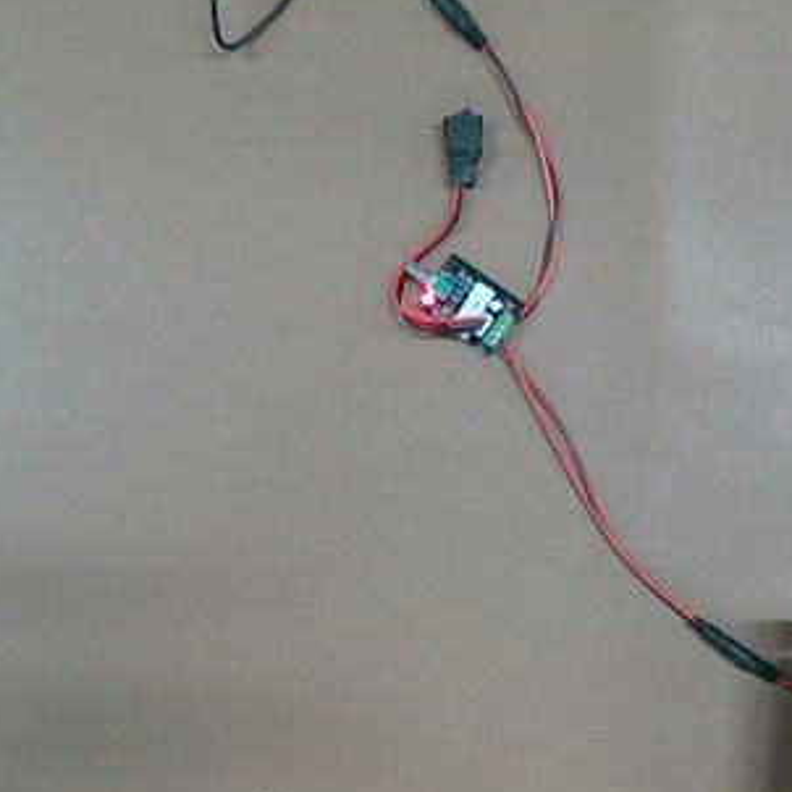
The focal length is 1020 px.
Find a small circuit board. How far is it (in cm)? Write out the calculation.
Position in the image: (483, 310)
Endpoints: (436, 273), (508, 334)
Apparent size = √((508 − 436)² + (334 − 273)²) = 94 px
True size ≈ 5.1 cm
Depth = focal length × true size / apparent size = 1020 × 5.1 / 94 = 55.3 cm
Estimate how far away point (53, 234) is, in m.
0.557
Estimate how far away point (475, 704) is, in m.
0.588
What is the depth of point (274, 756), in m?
0.591
